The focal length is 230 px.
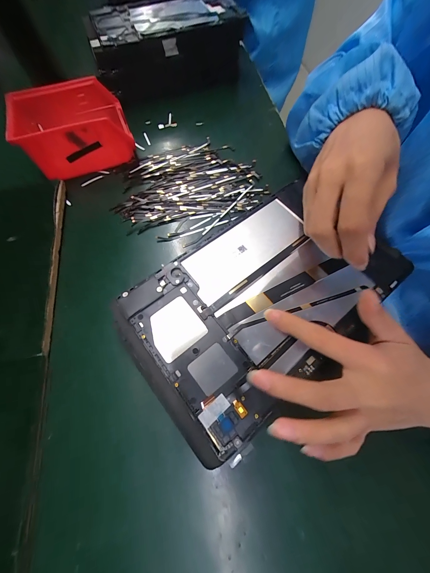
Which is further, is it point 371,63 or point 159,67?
point 159,67

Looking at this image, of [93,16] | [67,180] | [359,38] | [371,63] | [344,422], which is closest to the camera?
[344,422]

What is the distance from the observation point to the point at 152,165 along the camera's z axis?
1.118ft

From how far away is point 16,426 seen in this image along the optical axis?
0.761 ft

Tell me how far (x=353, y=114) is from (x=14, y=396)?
0.417 m

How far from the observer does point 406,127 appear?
0.198m

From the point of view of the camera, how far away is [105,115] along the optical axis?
14.30 inches

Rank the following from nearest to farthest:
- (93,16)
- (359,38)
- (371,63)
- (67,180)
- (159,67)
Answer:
(371,63) < (359,38) < (67,180) < (159,67) < (93,16)

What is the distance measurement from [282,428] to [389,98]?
0.260 metres

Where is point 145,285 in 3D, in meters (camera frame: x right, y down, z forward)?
(-0.062, -0.002, 0.207)

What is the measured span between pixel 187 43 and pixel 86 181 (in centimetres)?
28.0

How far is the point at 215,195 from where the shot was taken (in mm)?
317

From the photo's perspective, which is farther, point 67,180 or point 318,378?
point 67,180

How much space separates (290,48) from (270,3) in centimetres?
15.6

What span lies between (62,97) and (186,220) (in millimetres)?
258

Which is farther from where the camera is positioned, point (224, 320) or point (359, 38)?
point (359, 38)

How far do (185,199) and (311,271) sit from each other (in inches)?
7.71

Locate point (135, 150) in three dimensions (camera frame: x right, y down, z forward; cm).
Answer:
(-12.3, -21.0, 34.8)

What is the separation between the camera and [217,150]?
0.355m

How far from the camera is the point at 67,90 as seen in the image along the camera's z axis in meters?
0.314

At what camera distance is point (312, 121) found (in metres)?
0.214

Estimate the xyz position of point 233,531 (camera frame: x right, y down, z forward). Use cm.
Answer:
(1.4, 19.0, 18.9)

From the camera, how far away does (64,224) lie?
30.1 cm
